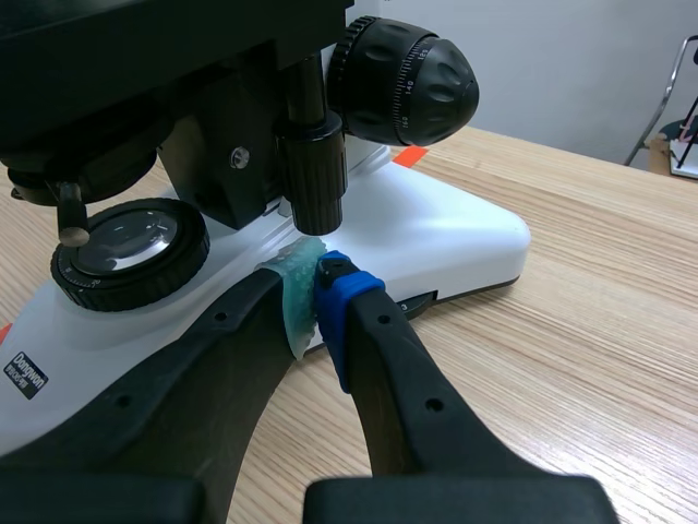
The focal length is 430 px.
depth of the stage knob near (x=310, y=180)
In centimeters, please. Around 16.2 centimeters
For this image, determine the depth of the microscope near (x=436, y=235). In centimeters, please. Around 23.4 centimeters
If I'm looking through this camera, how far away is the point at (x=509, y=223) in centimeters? Around 24.9 centimeters
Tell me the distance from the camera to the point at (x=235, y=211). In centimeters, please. Around 20.0 centimeters
